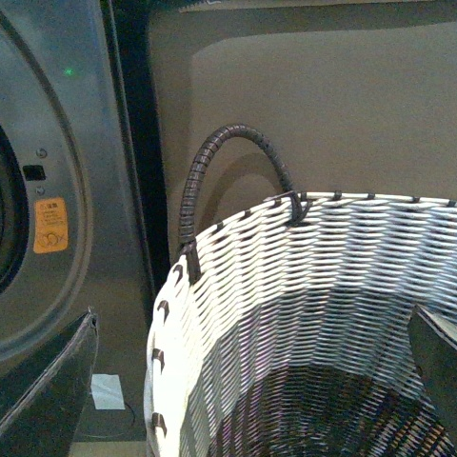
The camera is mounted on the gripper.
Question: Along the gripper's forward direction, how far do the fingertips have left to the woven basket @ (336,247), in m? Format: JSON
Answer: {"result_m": 0.267}

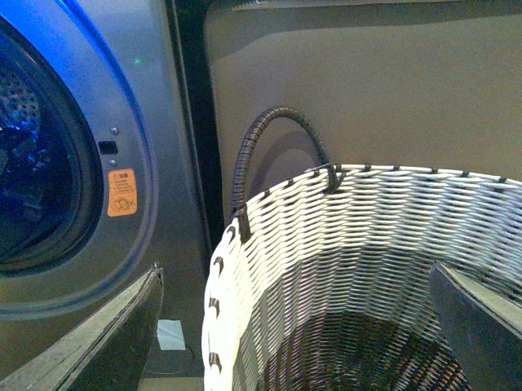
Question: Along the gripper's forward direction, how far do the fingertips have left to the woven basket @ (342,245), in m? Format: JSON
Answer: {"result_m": 0.266}

